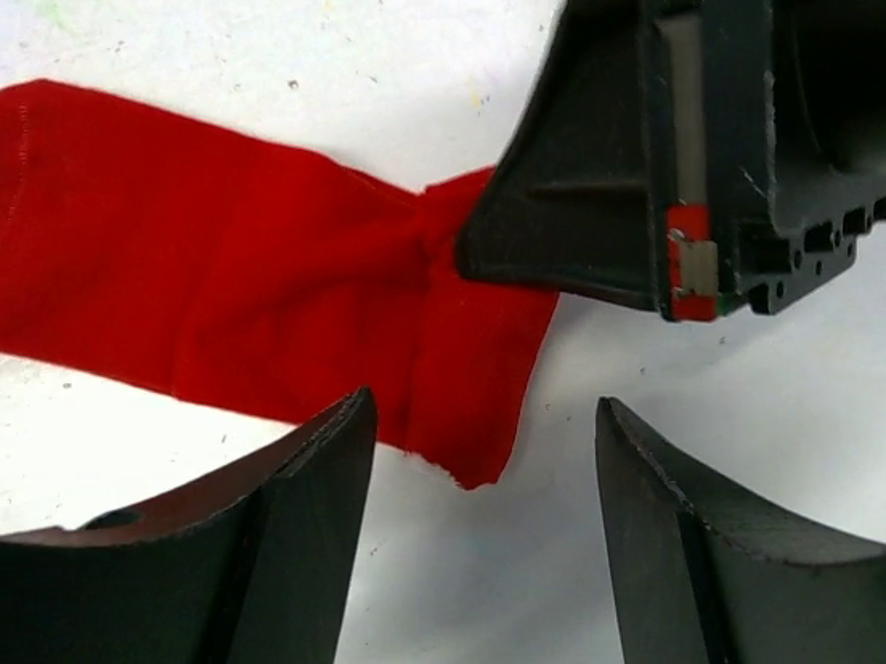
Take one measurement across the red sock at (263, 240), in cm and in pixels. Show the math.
Actual size ≈ 8.0 cm
Edge pixels: (216, 405), (291, 147)
Size in pixels = sqrt((291 - 216)^2 + (405 - 147)^2) = 269 px
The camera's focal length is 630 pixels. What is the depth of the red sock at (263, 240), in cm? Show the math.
Distance = focal length * actual size / size in pixels = 630 * 8.0 / 269 = 18.7 cm
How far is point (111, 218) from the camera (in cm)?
18.0
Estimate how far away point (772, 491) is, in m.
0.203
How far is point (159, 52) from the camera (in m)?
0.192
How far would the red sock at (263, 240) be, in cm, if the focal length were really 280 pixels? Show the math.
Distance = focal length * actual size / size in pixels = 280 * 8.0 / 269 = 8.3 cm
